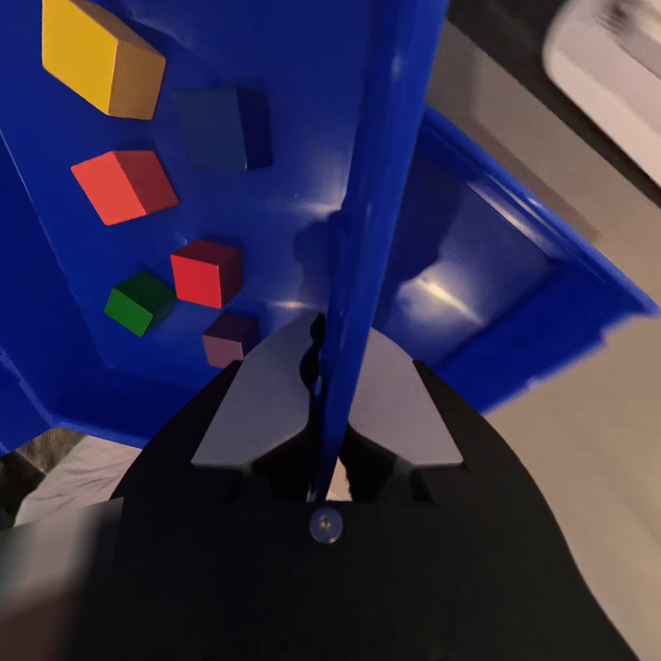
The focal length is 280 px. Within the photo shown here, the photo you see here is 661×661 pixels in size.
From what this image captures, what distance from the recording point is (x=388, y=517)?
0.05 meters

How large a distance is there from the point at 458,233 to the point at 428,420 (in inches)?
10.42

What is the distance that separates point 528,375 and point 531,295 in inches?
4.04

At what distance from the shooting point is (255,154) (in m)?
0.11

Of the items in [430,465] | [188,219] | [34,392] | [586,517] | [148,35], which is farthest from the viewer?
[586,517]

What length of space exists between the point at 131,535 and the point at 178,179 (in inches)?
5.72

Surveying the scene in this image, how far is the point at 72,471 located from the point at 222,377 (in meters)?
0.53

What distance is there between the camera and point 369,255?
0.167ft

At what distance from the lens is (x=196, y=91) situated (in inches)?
3.90

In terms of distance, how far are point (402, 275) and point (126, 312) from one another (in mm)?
262

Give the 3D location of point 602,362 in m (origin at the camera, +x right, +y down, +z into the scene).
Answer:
(0.283, 0.033, 0.289)

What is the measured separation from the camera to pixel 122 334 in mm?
205

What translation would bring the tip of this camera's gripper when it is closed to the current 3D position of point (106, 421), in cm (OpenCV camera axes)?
(-16.0, 7.2, 5.5)

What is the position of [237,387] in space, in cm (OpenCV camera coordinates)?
(-2.9, 1.8, 8.5)

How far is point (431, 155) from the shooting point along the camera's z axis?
261 mm

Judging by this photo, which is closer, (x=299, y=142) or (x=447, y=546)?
(x=447, y=546)

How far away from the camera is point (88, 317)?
0.20 m

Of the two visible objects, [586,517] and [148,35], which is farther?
[586,517]

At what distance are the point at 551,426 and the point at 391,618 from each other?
40.0 centimetres

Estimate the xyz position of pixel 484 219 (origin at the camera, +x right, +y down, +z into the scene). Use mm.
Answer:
(150, -109, 271)

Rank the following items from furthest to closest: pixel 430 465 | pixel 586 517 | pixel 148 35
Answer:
pixel 586 517 > pixel 148 35 > pixel 430 465

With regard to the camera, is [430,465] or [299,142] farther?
[299,142]

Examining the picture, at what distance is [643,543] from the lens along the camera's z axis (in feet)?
1.17

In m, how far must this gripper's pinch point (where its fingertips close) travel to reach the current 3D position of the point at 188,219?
0.09

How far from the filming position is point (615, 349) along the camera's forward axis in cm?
27.9

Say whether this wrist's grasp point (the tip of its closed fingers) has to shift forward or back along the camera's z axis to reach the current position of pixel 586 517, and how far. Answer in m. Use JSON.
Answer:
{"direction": "forward", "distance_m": 0.225}

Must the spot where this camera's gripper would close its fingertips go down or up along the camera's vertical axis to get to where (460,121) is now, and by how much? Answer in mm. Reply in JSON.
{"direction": "up", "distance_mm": 180}
